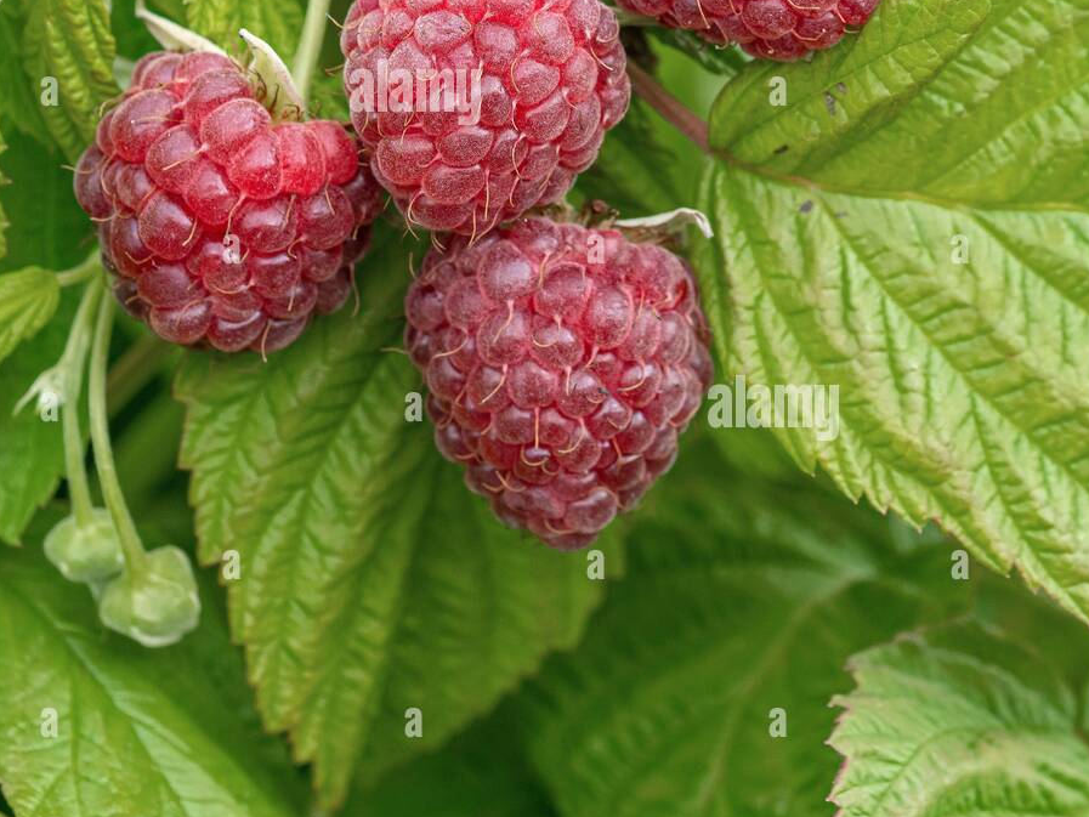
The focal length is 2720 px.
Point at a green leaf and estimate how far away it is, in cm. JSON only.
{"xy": [364, 544], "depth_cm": 19.7}
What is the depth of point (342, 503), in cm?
19.3
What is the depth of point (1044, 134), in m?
0.185
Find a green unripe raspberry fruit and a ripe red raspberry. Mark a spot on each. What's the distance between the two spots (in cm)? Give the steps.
Green unripe raspberry fruit: pixel (153, 600), depth ≈ 19.2 cm
Ripe red raspberry: pixel (560, 368), depth ≈ 17.7 cm
Gap in the image plane ≈ 3.3 cm
Depth gap = 19.2 - 17.7 = 1.5 cm
Straight-line distance = √(gap in the image plane² + depth gap²) = √(3.3² + 1.5²) = 3.6 cm
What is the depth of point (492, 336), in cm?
17.6
